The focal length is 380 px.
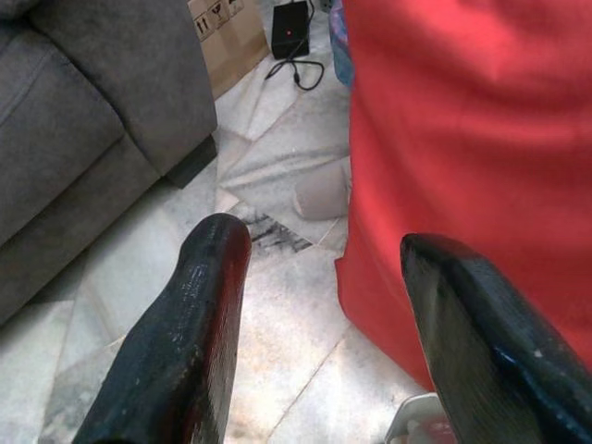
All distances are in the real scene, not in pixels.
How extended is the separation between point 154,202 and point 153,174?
11.7 centimetres

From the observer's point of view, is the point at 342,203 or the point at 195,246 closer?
the point at 195,246

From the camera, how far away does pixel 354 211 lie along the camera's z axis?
1.302 feet

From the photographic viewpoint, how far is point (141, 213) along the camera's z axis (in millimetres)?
831

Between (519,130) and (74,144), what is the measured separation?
1.924 ft

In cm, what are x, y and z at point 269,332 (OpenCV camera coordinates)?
(-5.2, 19.4, 64.5)

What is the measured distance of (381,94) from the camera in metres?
0.306

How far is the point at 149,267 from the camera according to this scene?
0.756 m

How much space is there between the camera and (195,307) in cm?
6.3

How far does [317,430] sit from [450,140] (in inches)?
18.88

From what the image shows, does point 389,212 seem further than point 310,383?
No

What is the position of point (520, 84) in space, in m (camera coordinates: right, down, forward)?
(0.130, -0.080, 0.221)

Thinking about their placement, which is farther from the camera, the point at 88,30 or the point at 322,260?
the point at 322,260

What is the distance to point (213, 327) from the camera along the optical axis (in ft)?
0.201

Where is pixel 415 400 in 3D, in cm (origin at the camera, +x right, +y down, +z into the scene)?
(9.0, 14.0, 28.8)

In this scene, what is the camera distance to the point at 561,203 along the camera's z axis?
0.782 ft

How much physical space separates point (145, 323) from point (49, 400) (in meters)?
0.787

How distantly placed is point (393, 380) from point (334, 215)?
12.01 inches

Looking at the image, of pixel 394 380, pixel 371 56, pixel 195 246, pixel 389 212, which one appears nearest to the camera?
pixel 195 246

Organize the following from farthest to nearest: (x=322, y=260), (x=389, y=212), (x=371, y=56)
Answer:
1. (x=322, y=260)
2. (x=389, y=212)
3. (x=371, y=56)

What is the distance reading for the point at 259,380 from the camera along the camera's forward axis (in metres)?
0.609

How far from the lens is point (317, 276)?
2.234 ft

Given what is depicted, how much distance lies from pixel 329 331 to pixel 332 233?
18.5cm
